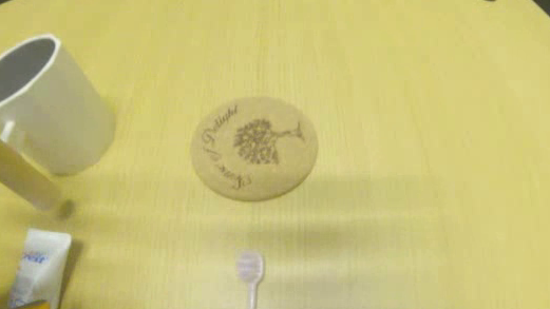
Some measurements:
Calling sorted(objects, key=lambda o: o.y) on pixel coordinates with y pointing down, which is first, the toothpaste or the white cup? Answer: the white cup
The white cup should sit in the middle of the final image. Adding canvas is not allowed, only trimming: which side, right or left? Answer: right
